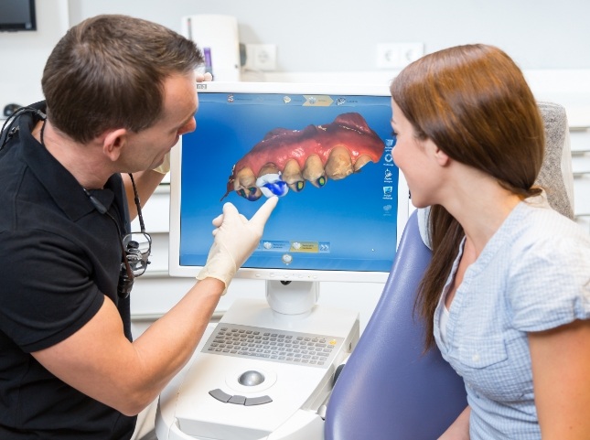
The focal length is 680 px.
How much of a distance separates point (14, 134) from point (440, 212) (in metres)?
0.77

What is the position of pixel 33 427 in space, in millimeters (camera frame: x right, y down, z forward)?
(-438, 347, 1130)

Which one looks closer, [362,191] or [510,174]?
[510,174]

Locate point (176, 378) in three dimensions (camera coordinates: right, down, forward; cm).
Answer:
(-23, 30, 130)

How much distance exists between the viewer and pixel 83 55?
1043 millimetres

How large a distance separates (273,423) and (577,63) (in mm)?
2135

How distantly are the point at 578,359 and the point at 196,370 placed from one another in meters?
0.70

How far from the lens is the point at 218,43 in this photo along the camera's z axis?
2.41m

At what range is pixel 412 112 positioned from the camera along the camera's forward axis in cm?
102

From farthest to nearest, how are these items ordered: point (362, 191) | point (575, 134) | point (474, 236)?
point (575, 134) → point (362, 191) → point (474, 236)

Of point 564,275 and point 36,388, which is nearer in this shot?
point 564,275

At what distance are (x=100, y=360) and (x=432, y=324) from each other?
590 millimetres

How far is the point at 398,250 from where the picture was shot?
51.2 inches

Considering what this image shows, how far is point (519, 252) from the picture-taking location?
0.94m

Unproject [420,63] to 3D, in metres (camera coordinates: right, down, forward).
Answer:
(0.19, -0.24, 1.02)

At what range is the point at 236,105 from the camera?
1315 mm

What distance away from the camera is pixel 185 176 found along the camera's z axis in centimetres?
134

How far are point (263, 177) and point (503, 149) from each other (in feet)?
1.70

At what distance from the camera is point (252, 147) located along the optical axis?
1327 millimetres

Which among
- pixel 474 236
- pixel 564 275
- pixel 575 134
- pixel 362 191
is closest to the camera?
pixel 564 275

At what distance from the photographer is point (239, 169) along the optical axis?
1.34 metres

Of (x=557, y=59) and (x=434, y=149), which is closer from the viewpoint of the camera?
(x=434, y=149)

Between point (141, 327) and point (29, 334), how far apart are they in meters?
1.32
